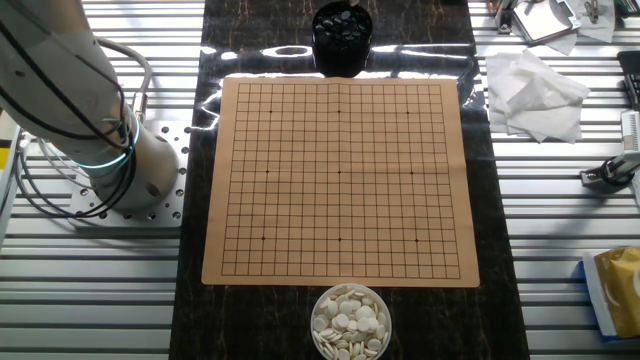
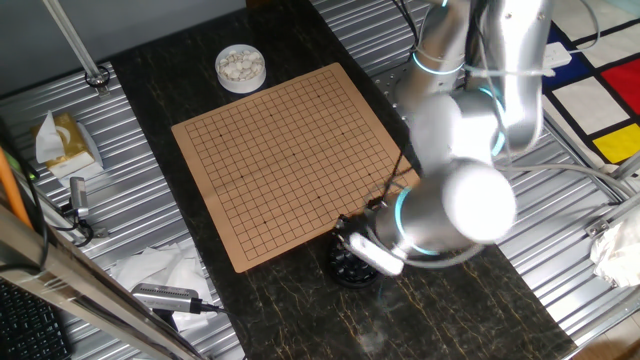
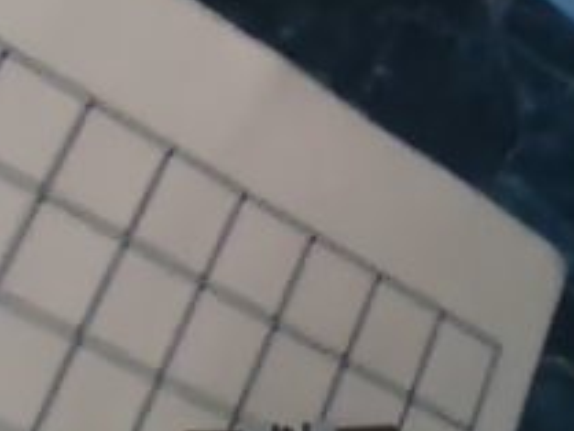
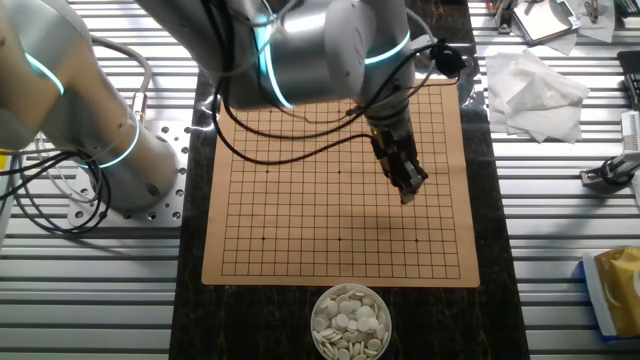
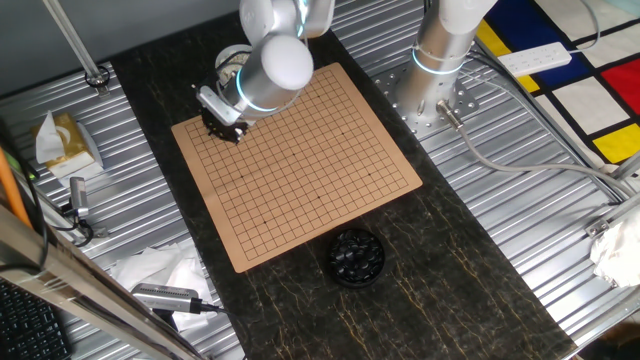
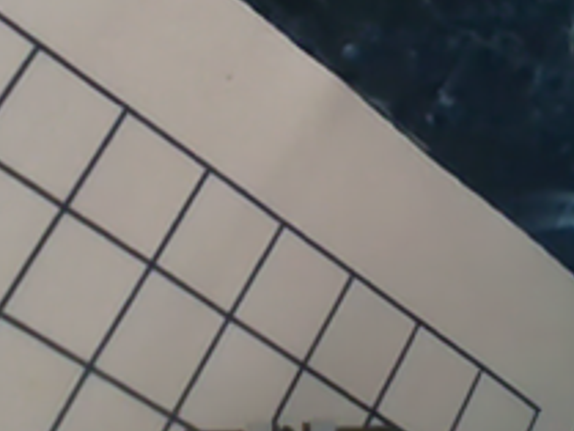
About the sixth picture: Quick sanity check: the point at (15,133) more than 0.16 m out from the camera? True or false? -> true
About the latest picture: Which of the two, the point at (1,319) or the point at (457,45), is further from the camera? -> point at (457,45)
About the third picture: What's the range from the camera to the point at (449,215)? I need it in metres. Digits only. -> 0.337
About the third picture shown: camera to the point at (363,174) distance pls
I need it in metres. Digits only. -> 0.323
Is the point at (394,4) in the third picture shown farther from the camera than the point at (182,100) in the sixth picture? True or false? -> true
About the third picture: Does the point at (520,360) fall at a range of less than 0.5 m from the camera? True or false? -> true
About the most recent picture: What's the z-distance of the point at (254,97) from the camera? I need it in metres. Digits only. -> 0.268
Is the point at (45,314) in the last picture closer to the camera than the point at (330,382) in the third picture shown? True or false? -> true
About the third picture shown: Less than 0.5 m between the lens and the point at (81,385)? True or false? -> true
